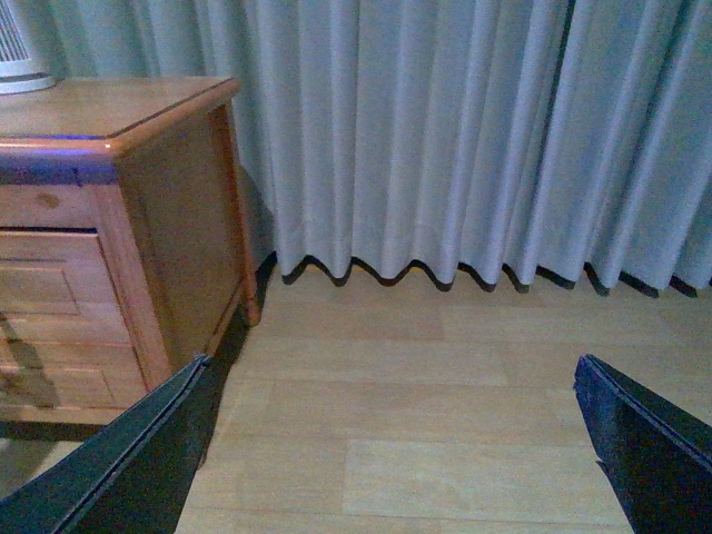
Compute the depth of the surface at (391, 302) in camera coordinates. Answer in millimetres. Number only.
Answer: 1053
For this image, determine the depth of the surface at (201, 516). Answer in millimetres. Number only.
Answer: 608
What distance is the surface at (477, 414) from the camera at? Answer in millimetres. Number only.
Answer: 770
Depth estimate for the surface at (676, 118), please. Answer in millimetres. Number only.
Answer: 903
